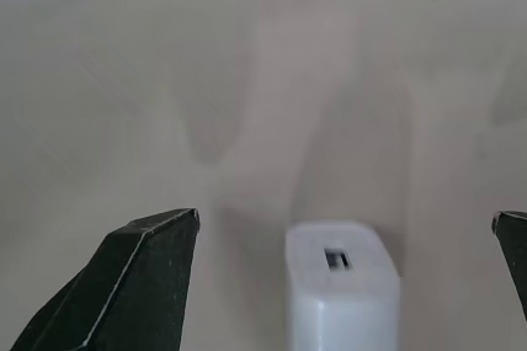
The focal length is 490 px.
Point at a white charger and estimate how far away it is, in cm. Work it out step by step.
Location: (342, 290)
Edges: (290, 341), (397, 337)
Size in pixels = sqrt((397 - 290)^2 + (341 - 337)^2) = 107 px
Actual size: about 2.3 cm
Distance from the camera = focal length * actual size / size in pixels = 490 * 2.3 / 107 = 10.5 cm
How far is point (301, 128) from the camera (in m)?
0.116
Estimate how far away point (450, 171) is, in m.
0.123
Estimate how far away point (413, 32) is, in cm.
11.2
